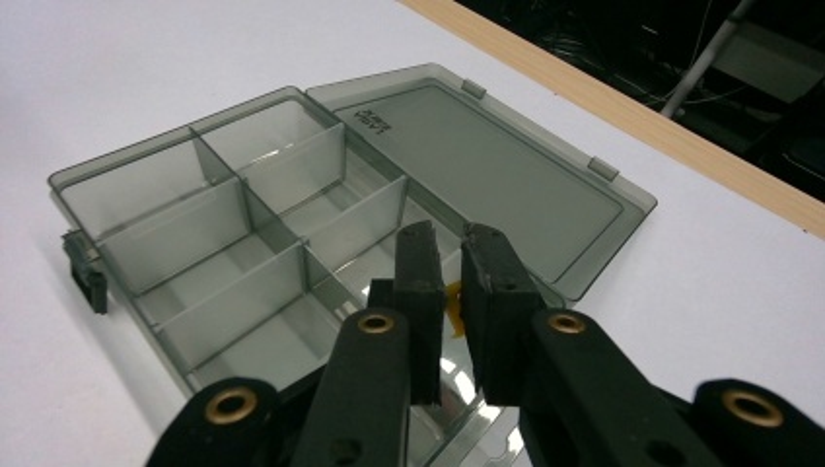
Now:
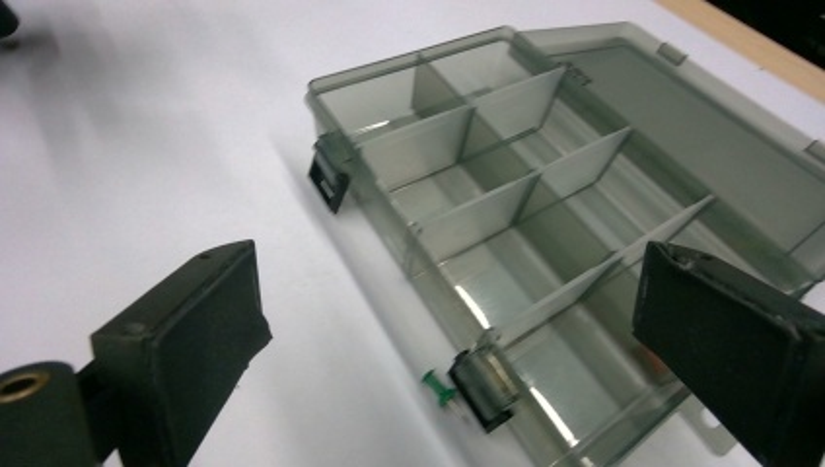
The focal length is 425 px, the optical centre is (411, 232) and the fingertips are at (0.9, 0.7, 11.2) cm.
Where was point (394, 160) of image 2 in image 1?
[163, 246]
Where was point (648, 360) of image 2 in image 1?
[444, 415]
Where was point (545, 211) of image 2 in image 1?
[336, 270]
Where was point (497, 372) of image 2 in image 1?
out of view
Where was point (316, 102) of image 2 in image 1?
[59, 198]
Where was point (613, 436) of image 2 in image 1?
out of view
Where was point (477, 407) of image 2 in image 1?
out of view
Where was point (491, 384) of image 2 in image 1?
out of view
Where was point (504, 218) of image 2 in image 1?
[295, 285]
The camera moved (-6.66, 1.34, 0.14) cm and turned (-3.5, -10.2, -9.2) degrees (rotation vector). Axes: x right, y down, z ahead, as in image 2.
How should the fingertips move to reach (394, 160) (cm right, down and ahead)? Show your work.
Match in image 1: (163, 246)
Lens distortion: small
Without the rotation = (163, 246) rotated by (3.5, 10.2, 9.2) degrees = (258, 189)
Disparity in x = 258 − 394 = -136 px
Pixels from centre = 258 − 411 = -153 px
Depth = (focal length × move right − pixels from centre × move ahead) ÷ disparity = (425 × (-6.66) − (-153) × 0.14) ÷ (-136) = (-2830.5 − (-21.42)) ÷ (-136) = -2809.08 ÷ (-136) = 20.7 cm
Right of the camera = (x − centre x) × depth ÷ focal length = (394 − 411) × 20.7 ÷ 425 = -0.8 cm
Down from the camera = (y − centre y) × depth ÷ focal length = (160 − 232) × 20.7 ÷ 425 = -3.5 cm
Offset = (right, down, depth) − fingertips = (-0.8, -3.5, 20.7) − (0.9, 0.7, 11.2) = (-1.7, -4.2, 9.5) cm
Between the fingers? no
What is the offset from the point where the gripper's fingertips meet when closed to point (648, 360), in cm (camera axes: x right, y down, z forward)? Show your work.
Match in image 1: (444, 415)
Lens distortion: small
Without the rotation = (444, 415) rotated by (3.5, 10.2, 9.2) degrees = (492, 398)
Disparity in x = 492 − 648 = -156 px
Pixels from centre = 492 − 411 = 81 px
Depth = (focal length × move right − pixels from centre × move ahead) ÷ disparity = (425 × (-6.66) − 81 × 0.14) ÷ (-156) = (-2830.5 − 11.34) ÷ (-156) = -2841.84 ÷ (-156) = 18.2 cm
Right of the camera ≈ 10.3 cm
Down from the camera ≈ 5.6 cm
Offset = (right, down, depth) − fingertips = (10.3, 5.6, 18.2) − (0.9, 0.7, 11.2) = (9.4, 4.9, 7.0) cm
Between the fingers? no
